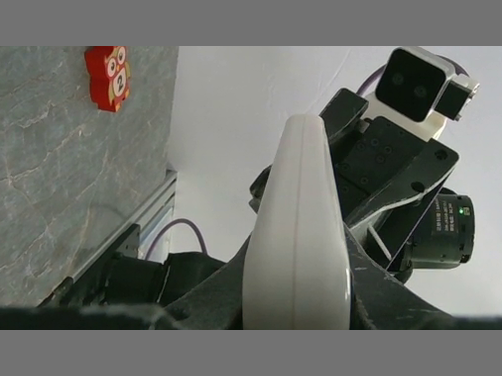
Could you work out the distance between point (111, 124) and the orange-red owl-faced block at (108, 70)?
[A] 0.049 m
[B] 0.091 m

[B]

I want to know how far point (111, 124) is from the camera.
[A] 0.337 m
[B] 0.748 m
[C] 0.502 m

[C]

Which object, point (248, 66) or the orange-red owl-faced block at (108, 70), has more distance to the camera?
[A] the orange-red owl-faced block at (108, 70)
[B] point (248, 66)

[B]

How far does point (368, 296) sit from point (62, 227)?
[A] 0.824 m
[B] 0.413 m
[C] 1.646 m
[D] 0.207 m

[B]

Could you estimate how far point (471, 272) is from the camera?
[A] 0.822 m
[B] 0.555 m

[A]

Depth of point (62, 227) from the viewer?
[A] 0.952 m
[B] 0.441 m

[B]

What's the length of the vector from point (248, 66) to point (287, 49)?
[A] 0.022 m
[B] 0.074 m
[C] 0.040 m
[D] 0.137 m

[B]

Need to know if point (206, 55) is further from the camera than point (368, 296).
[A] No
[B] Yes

[B]

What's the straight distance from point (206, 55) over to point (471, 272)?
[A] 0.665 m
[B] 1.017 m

[A]

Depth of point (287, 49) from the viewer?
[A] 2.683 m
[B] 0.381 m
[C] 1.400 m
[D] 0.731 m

[D]

